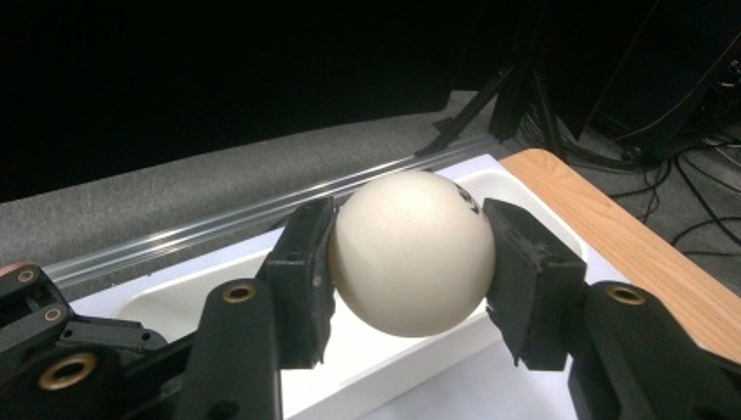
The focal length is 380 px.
The cream-white ball measures 1.5 in across.
In camera coordinates, the cream-white ball has a depth of 3.2 in.
